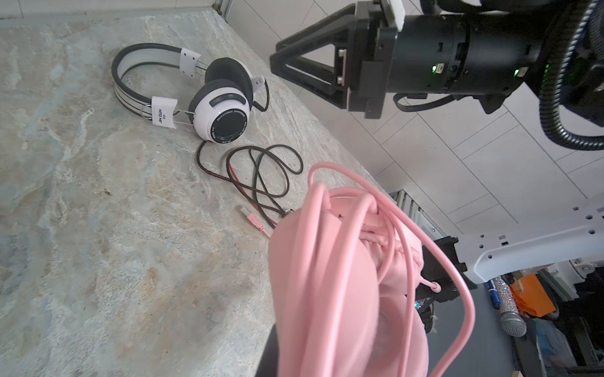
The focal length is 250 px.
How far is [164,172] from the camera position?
36.7cm

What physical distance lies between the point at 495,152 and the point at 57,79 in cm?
87.6

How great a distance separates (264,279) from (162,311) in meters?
0.14

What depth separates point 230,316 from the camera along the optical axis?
0.33m

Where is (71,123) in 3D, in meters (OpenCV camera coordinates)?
(-0.315, -0.084, 0.323)

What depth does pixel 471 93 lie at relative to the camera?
21.9cm

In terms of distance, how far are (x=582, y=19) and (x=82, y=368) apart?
1.541 ft

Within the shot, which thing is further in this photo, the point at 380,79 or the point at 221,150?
the point at 221,150

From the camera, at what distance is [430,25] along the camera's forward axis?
0.20 metres

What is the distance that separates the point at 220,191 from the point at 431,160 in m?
0.58

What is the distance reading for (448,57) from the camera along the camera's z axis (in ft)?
0.66

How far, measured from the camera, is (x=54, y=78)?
0.34 metres

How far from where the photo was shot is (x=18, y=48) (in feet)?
1.08

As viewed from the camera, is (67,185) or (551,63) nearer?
(551,63)

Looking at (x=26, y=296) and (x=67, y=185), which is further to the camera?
(x=67, y=185)

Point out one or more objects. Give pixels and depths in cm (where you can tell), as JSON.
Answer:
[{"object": "white-and-black over-ear headset", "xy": [219, 115], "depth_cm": 38.1}, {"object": "pink over-ear headset", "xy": [328, 302]}]

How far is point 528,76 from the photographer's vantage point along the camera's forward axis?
20.4 centimetres

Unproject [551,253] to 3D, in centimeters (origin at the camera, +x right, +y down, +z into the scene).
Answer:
(33.5, 8.2, 36.0)
